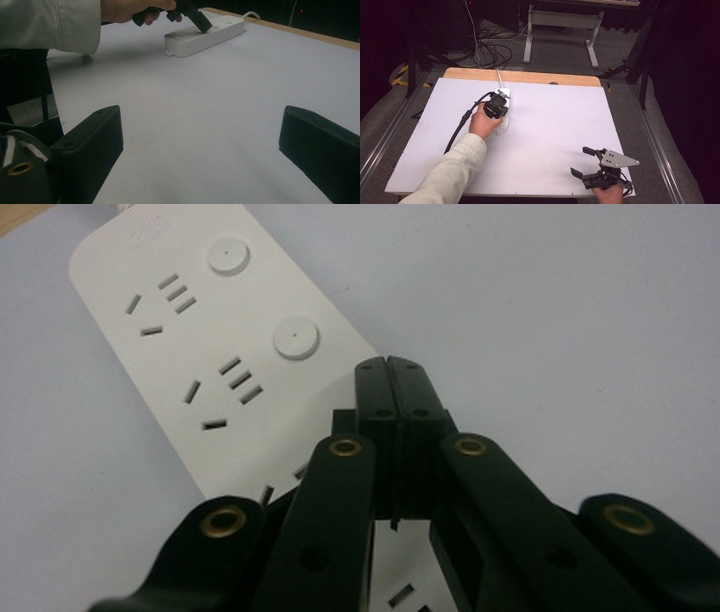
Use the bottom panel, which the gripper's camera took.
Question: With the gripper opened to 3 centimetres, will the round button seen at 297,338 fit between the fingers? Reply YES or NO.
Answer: YES.

